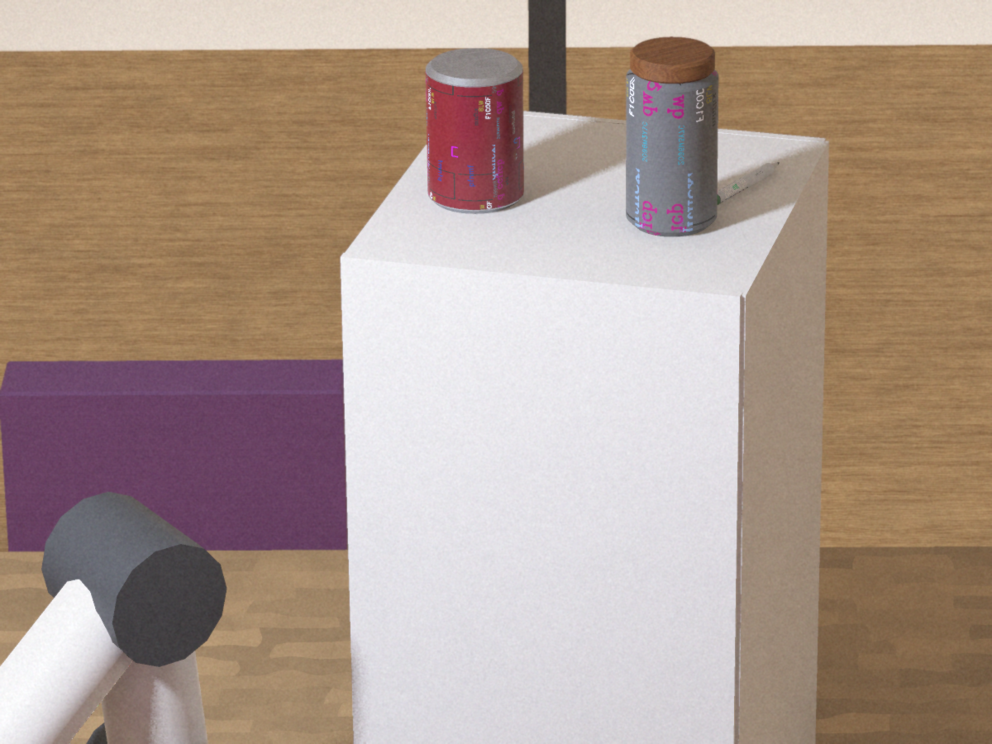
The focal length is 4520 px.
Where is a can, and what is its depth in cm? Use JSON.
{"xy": [474, 131], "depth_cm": 341.2}
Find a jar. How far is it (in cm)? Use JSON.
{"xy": [671, 136], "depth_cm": 336.0}
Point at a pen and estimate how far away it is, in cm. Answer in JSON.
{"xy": [746, 181], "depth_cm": 347.8}
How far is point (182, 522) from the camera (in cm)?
594.2
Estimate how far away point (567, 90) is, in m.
7.485
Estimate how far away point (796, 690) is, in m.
3.685
